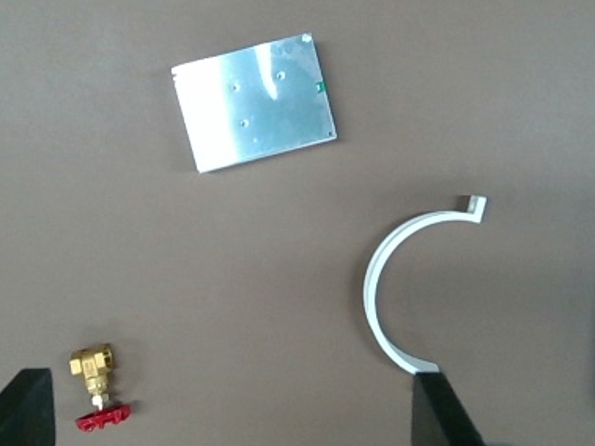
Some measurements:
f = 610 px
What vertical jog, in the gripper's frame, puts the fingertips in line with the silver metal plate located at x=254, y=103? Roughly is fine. The gripper should go 4 inches up.
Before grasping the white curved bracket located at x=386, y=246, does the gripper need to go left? no
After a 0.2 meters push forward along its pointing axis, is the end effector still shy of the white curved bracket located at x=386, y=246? yes
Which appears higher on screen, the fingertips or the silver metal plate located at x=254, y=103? In the image, the silver metal plate located at x=254, y=103 appears higher than the fingertips.
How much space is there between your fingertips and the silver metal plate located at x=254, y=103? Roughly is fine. 16 inches in a straight line.
